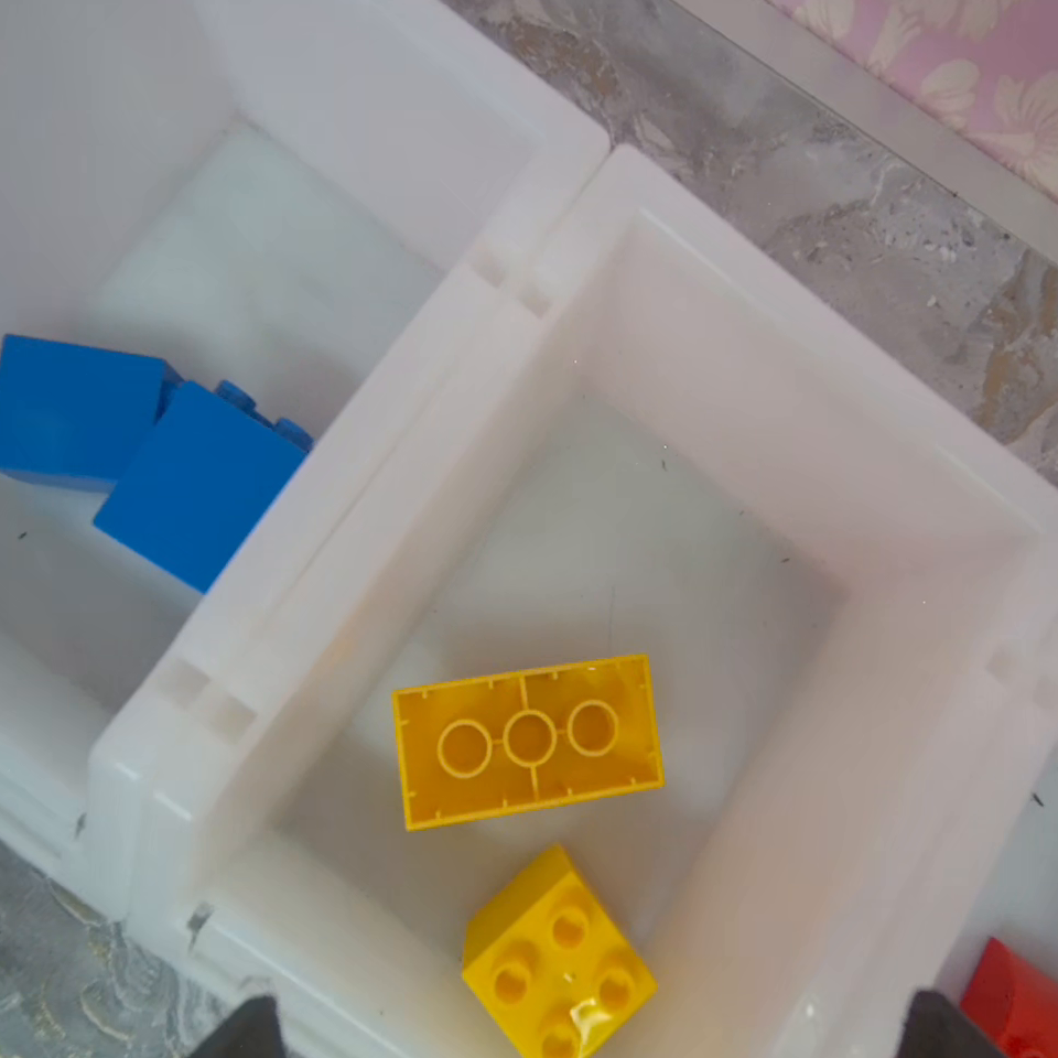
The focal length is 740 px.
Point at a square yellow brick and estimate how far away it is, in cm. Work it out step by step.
Location: (560, 962)
Endpoints: (490, 1015), (615, 922)
Size in the image = sqrt((615 - 490)**2 + (1015 - 922)**2) = 156 px
Real size ~ 3.2 cm
Distance from the camera = focal length * real size / size in the image = 740 * 3.2 / 156 = 15.2 cm
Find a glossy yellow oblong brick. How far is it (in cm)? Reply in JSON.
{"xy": [529, 738], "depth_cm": 18.5}
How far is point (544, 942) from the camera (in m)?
0.164
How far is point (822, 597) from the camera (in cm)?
22.0
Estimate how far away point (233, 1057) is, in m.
0.087
